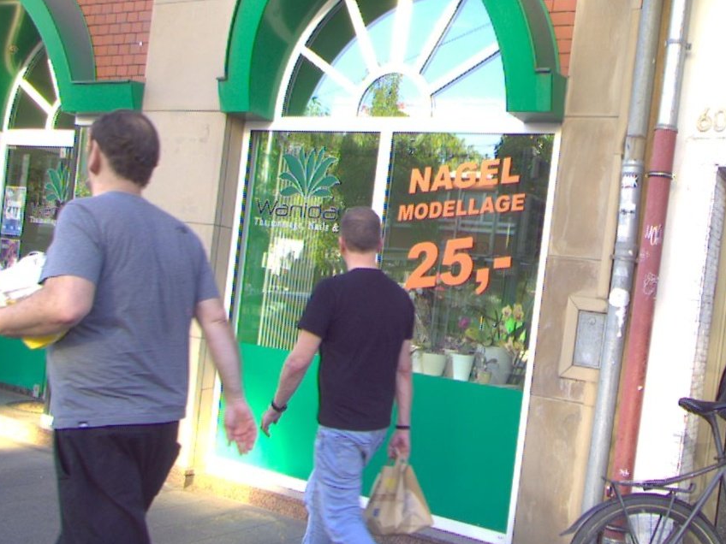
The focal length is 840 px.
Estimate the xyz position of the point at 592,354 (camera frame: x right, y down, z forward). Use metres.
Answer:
(1.19, 0.41, 4.25)

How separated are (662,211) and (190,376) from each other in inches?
96.2

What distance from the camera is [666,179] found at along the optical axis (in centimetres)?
404

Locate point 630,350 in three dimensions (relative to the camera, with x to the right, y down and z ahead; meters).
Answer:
(1.37, 0.38, 4.15)

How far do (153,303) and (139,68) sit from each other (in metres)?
4.25

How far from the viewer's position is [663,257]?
404 cm

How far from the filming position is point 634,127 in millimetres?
4158

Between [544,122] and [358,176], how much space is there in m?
7.65

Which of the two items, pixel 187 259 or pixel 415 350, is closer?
pixel 187 259

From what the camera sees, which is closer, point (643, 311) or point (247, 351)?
point (247, 351)

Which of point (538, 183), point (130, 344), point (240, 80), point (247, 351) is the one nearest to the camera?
point (130, 344)

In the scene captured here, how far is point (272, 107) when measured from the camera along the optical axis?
572 centimetres

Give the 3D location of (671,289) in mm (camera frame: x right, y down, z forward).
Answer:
(1560, 80, 4107)

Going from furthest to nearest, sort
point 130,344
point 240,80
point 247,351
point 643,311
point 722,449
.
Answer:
point 240,80, point 643,311, point 722,449, point 247,351, point 130,344

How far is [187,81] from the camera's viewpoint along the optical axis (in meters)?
6.03

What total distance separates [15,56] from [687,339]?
6598mm

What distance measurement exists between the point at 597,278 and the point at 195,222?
2260 millimetres

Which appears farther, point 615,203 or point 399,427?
point 615,203

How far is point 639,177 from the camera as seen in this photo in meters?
4.10

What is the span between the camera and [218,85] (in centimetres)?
571

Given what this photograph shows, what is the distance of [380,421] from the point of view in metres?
3.43

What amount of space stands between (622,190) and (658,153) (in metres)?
0.26

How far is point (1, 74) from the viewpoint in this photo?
8228 millimetres
